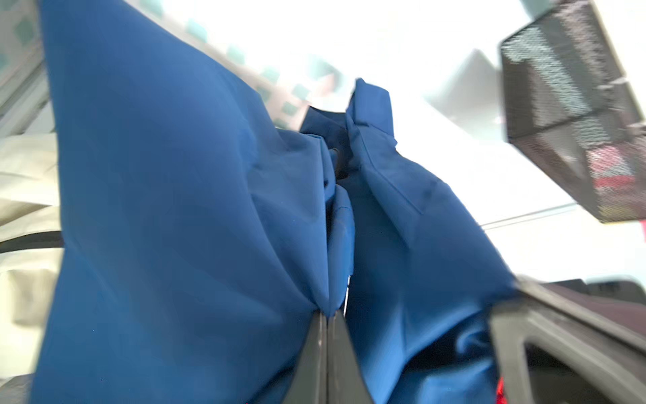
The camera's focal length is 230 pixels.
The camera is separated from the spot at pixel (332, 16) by 31 centimeters.
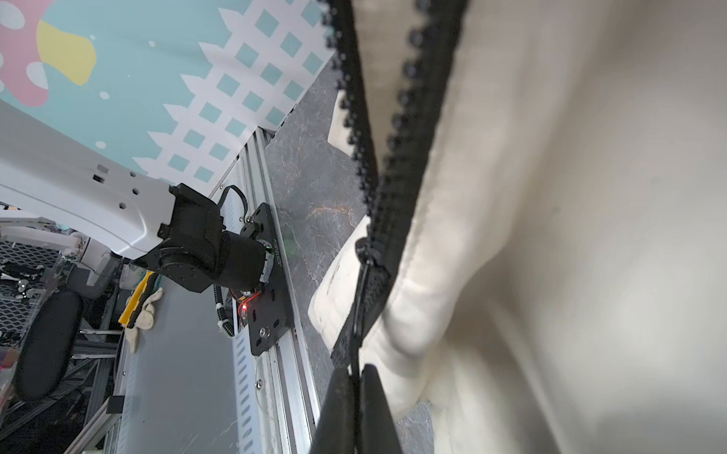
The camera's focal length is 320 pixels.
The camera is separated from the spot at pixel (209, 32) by 49 centimeters.
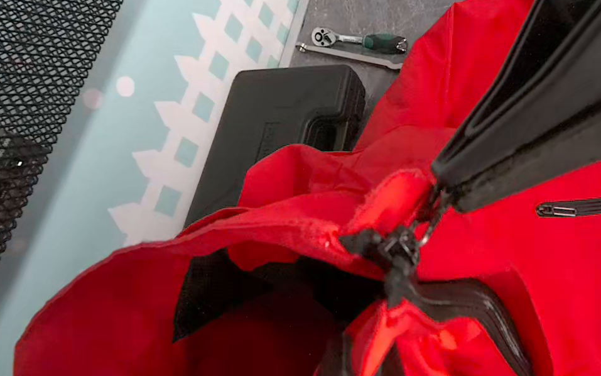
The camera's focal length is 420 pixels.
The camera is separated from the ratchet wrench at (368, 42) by 57 centimeters.
